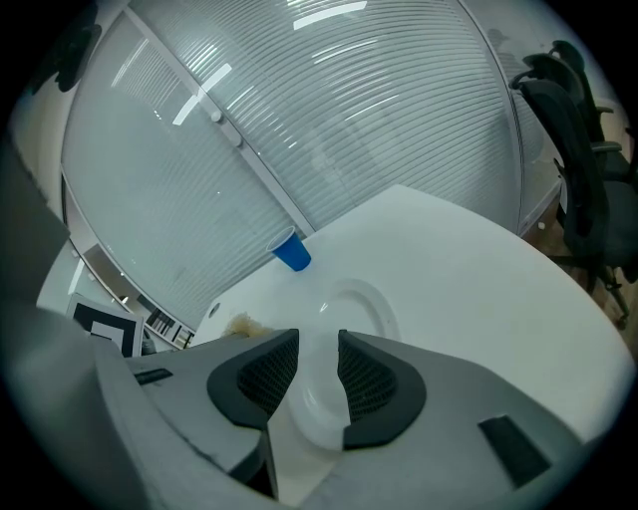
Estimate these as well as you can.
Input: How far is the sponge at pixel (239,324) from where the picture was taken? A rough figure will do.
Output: 18 centimeters
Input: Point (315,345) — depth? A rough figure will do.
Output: 17 centimeters
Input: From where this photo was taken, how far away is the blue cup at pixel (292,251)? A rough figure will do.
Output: 28 centimeters
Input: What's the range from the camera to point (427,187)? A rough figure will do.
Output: 43 centimeters
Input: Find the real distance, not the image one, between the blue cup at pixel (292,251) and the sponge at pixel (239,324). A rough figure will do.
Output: 15 centimeters
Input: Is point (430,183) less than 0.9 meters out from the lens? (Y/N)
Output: Y
